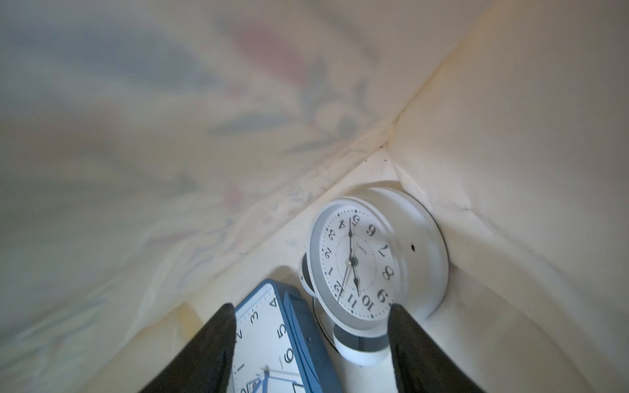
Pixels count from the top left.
The sideways and vertical offset from the gripper's axis to the blue square alarm clock near (282, 340) is 1.2 in to the left and 5.2 in down.
The approach depth from the fingertips to the blue square alarm clock near (282, 340) is about 2.9 in.
